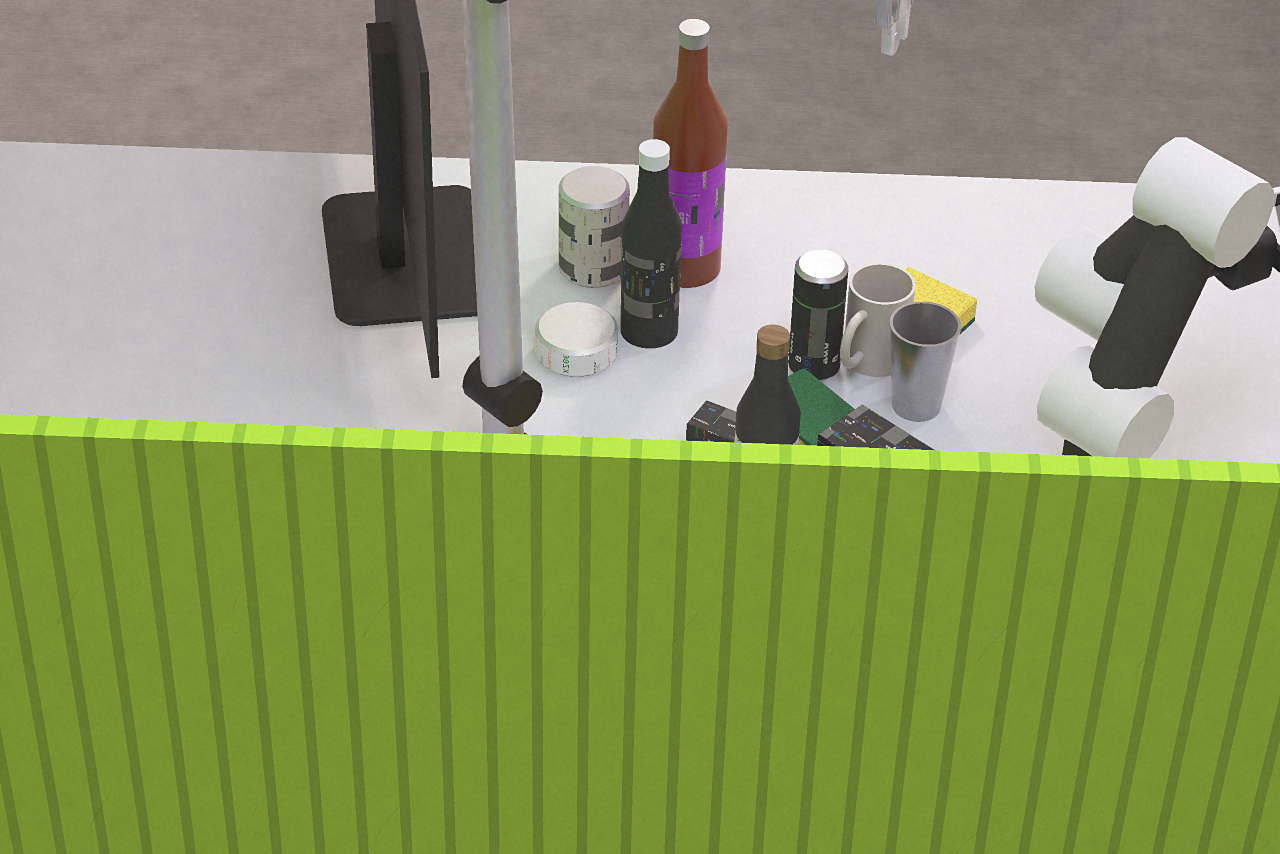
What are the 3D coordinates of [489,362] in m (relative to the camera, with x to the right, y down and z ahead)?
(-0.141, -0.060, 2.700)

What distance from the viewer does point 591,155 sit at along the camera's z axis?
457.5 cm

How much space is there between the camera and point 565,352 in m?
2.91

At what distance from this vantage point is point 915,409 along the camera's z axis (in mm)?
2877

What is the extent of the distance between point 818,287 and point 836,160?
1759 mm

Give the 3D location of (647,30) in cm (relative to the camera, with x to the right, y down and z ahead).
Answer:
(1.3, -66.4, 484.4)

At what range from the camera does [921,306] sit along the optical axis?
286.4 cm

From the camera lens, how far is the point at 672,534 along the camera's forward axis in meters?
2.03

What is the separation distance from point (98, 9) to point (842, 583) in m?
3.10

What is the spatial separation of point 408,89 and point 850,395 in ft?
1.79

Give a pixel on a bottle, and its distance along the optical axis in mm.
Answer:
[695, 156], 2930 mm

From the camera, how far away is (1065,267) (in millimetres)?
2625

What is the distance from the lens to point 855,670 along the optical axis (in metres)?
2.12

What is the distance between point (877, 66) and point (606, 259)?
1.86 metres

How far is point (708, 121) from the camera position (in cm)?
291.8

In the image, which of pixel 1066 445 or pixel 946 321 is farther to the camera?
pixel 946 321

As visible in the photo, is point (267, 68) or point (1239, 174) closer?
point (1239, 174)

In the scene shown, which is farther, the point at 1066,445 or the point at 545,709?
the point at 1066,445
